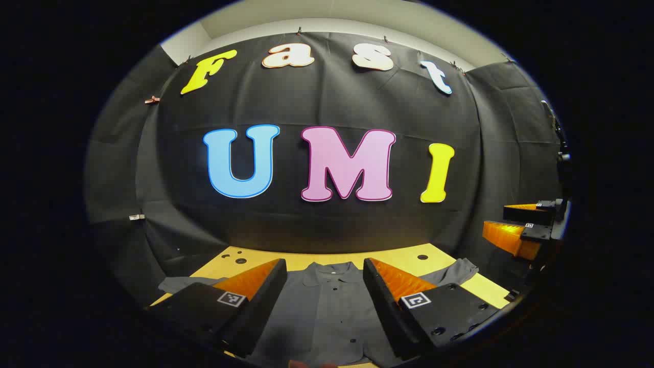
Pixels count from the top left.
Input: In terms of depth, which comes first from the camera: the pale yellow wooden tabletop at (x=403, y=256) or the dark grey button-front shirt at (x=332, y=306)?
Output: dark grey button-front shirt
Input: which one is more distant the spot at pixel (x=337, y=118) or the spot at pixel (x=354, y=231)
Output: spot at pixel (x=354, y=231)
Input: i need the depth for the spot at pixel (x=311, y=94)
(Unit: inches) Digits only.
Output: 21.3
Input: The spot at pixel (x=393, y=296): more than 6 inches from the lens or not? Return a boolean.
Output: False
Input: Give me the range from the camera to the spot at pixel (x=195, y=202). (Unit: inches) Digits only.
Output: 23.5
